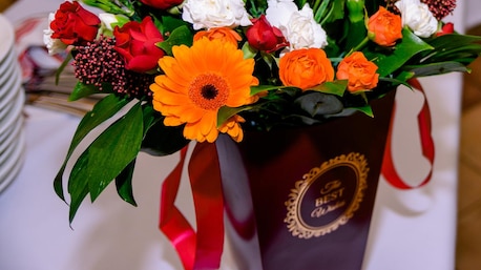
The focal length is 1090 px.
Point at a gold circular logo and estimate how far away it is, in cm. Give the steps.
Location: (327, 195)
Edges: (290, 232), (364, 157)
Size in pixels = sqrt((364 - 290)^2 + (232 - 157)^2) = 105 px
Physical size: about 10.5 cm
Depth = focal length * physical size / size in pixels = 1090 * 10.5 / 105 = 109.0 cm
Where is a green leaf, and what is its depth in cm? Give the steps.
Location: (85, 129)
Edges: (55, 191), (113, 95)
Size in pixels = sqrt((113 - 55)^2 + (191 - 95)^2) = 112 px
Physical size: about 10.5 cm
Depth = focal length * physical size / size in pixels = 1090 * 10.5 / 112 = 102.2 cm
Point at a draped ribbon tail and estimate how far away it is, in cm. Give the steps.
Location: (423, 143)
Edges: (398, 188), (421, 85)
Size in pixels = sqrt((421 - 398)^2 + (188 - 85)^2) = 106 px
Physical size: about 11.8 cm
Depth = focal length * physical size / size in pixels = 1090 * 11.8 / 106 = 121.3 cm
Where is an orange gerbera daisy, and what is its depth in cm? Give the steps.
Location: (204, 87)
Edges: (165, 124), (241, 52)
Size in pixels = sqrt((241 - 165)^2 + (124 - 52)^2) = 105 px
Physical size: about 9.2 cm
Depth = focal length * physical size / size in pixels = 1090 * 9.2 / 105 = 95.5 cm
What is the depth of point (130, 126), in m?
0.992
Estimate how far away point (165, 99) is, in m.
0.951
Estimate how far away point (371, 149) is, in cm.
108.9
